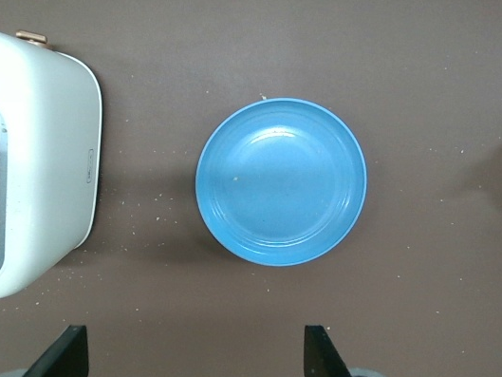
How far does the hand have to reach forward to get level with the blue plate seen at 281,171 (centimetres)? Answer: 28.5 cm from the fingertips.
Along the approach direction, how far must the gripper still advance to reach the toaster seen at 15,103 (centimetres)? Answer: About 12.1 cm.
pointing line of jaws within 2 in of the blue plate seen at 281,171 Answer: No.
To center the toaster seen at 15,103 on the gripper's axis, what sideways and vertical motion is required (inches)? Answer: Move 5.7 in to the left and 4.7 in up.
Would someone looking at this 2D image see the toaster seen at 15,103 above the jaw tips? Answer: Yes.
